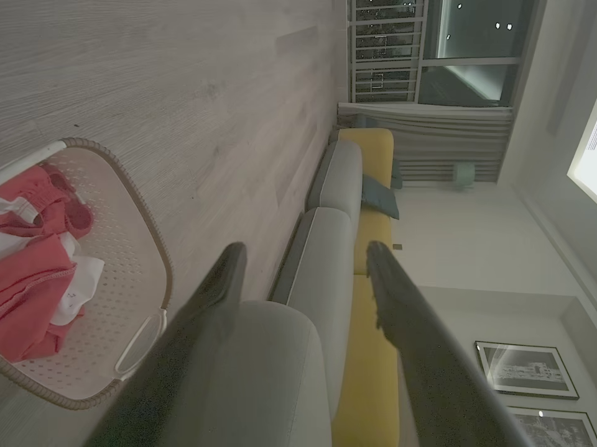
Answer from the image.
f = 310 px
<question>What is the true 3D distance from the grey-and-yellow sofa near (340, 184) to the spot at (557, 293)?</question>
<answer>2.18 meters</answer>
<question>What is the true 3D distance from the spot at (583, 341) to the spot at (527, 279)?</question>
<answer>0.63 meters</answer>
<question>What is the true 3D distance from the spot at (349, 136) to the spot at (530, 357)?</question>
<answer>2.60 meters</answer>
<question>What is the true 3D distance from the spot at (364, 130) to the spot at (282, 108)?</question>
<answer>1.86 meters</answer>
<question>what is distance of the grey-and-yellow sofa near (340, 184) to the camera</question>
<answer>2.30 meters</answer>
